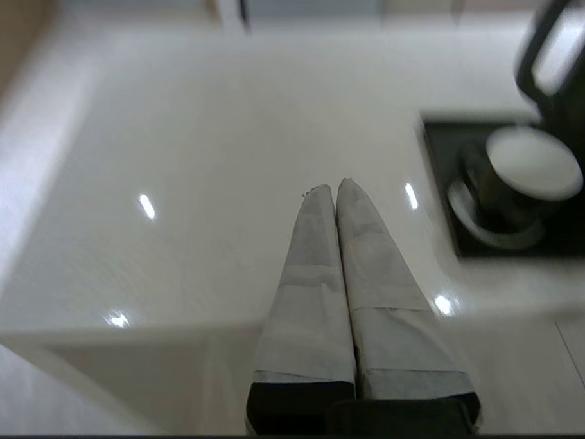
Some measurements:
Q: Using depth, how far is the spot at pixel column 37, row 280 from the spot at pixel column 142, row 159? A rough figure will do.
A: roughly 0.20m
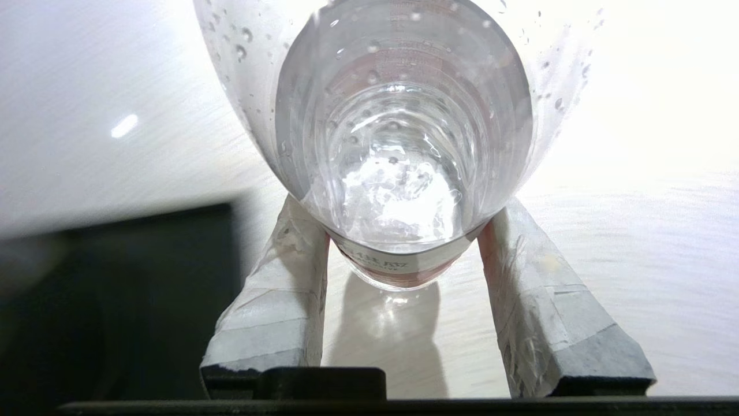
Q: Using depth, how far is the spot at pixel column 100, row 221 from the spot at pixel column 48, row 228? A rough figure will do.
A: roughly 0.04m
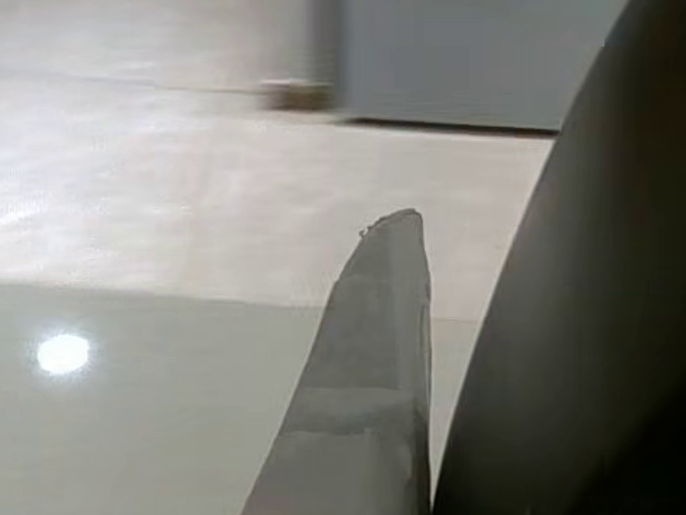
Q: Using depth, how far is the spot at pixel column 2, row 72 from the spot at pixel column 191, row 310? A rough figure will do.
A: roughly 1.40m
